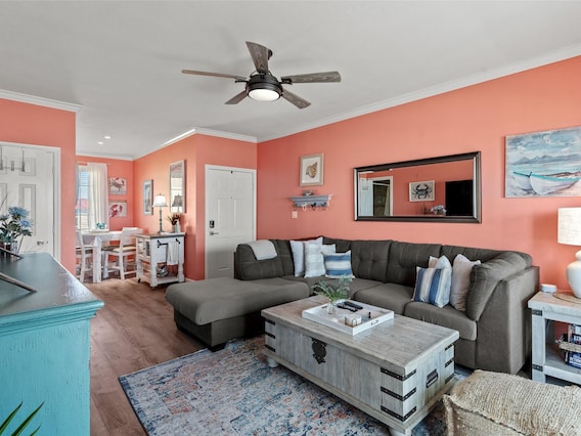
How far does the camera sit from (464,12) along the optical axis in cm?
216

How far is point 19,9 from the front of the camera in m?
2.23

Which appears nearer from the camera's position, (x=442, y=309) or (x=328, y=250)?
(x=442, y=309)

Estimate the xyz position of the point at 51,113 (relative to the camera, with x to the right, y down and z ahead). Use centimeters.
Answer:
(-291, -128, 404)

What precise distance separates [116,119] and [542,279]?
5517mm

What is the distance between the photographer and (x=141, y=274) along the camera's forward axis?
568cm

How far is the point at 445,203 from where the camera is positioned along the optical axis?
3420 mm

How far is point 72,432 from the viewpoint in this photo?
3.27 ft

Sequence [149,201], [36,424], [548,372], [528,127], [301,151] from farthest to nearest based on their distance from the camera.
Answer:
1. [149,201]
2. [301,151]
3. [528,127]
4. [548,372]
5. [36,424]

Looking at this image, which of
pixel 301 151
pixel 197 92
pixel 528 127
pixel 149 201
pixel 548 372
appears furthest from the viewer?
pixel 149 201

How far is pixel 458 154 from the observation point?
3.29 metres

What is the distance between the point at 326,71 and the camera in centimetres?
306

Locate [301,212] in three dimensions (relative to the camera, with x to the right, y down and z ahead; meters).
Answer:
(0.18, -0.09, 5.15)

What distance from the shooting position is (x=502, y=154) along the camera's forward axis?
299cm

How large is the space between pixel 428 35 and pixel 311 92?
146 cm

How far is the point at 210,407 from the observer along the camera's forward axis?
82.6 inches

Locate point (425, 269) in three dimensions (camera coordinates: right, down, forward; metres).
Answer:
(1.21, 0.46, 2.83)

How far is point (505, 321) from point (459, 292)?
403mm

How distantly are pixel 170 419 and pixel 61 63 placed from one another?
3.13 meters

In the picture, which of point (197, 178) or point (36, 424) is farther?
point (197, 178)

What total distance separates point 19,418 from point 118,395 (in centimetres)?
157

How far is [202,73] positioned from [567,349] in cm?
332

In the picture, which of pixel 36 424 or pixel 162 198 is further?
pixel 162 198
